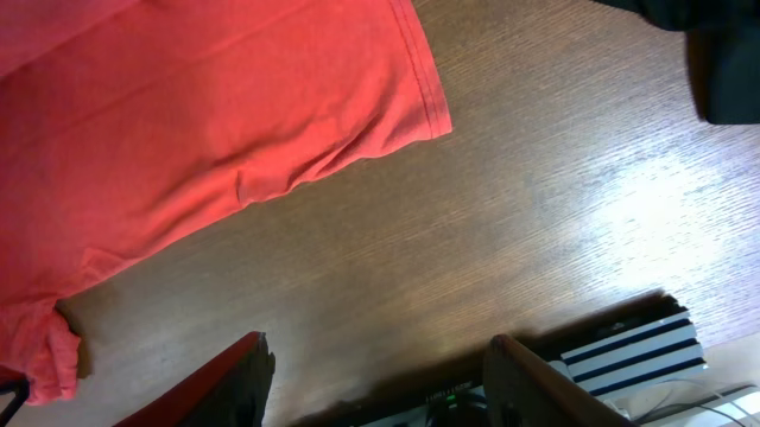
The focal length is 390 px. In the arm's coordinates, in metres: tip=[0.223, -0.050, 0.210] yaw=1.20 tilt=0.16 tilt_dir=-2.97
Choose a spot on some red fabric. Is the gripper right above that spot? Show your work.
Red fabric: at (202, 102)
Spot straight below the gripper: (402, 177)
Offset right in the picture ≈ -0.159 m
Offset up in the picture ≈ 0.057 m
Picture right, in the arm's axes = (cos(yaw), sin(yaw)) = (cos(1.20), sin(1.20)) = (0.362, 0.932)
Picture up, in the arm's axes = (-sin(yaw), cos(yaw)) = (-0.932, 0.362)
Move = offset right × picture right + offset up × picture up = -0.159 × (0.362, 0.932) + 0.057 × (-0.932, 0.362) = (-0.111, -0.128) m
Target = tip + move = (0.223, -0.050) + (-0.111, -0.128) = (0.112, -0.178) m
Distance to move = √((-0.111)² + (-0.128)²) = 0.169 m
Lined up (within 0.02 m)? 0.169 ≥ 0.02, so no
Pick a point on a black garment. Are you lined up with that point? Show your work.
Black garment: at (721, 21)
Spot straight below the gripper: (402, 177)
Offset right in the picture ≈ 0.202 m
Offset up in the picture ≈ 0.107 m
Picture right, in the arm's axes = (cos(yaw), sin(yaw)) = (cos(1.20), sin(1.20)) = (0.362, 0.932)
Picture up, in the arm's axes = (-sin(yaw), cos(yaw)) = (-0.932, 0.362)
Move = offset right × picture right + offset up × picture up = 0.202 × (0.362, 0.932) + 0.107 × (-0.932, 0.362) = (-0.027, 0.227) m
Target = tip + move = (0.223, -0.050) + (-0.027, 0.227) = (0.196, 0.177) m
Distance to move = √((-0.027)² + 0.227²) = 0.229 m
Lined up (within 0.02 m)? 0.229 ≥ 0.02, so no
